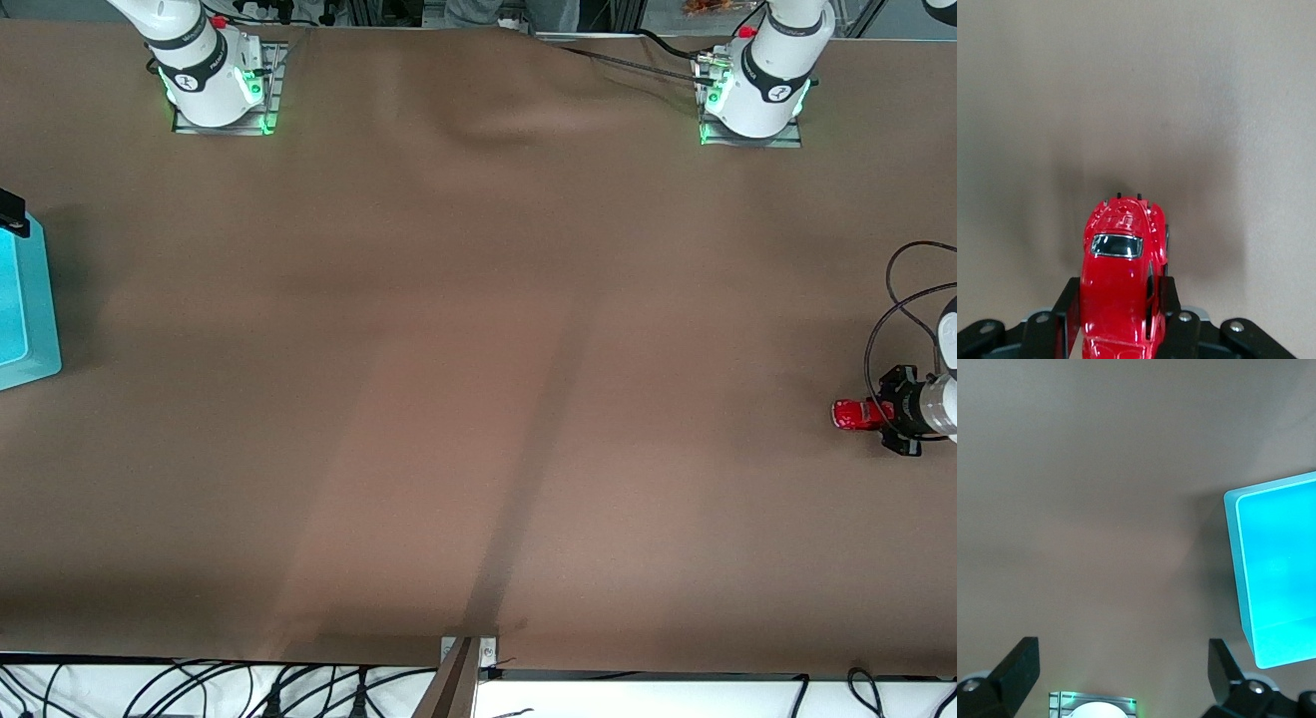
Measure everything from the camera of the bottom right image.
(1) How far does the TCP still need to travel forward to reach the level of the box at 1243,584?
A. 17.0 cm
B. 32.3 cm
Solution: B.
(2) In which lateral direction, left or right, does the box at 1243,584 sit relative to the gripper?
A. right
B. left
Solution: A.
